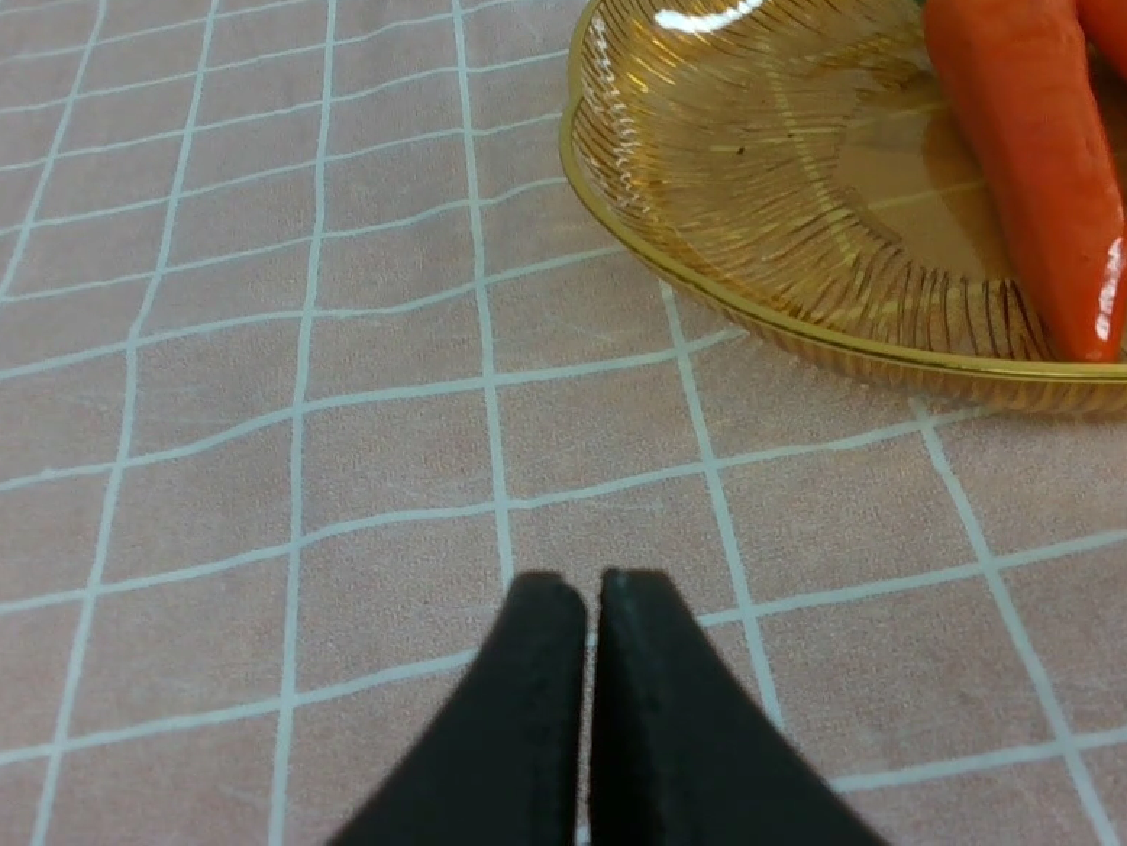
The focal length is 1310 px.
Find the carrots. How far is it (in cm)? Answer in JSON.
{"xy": [1021, 131], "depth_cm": 31.3}
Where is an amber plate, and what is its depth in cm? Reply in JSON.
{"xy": [727, 136], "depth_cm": 37.6}
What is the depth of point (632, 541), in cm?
27.9
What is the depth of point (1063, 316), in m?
0.283
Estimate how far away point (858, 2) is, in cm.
40.3
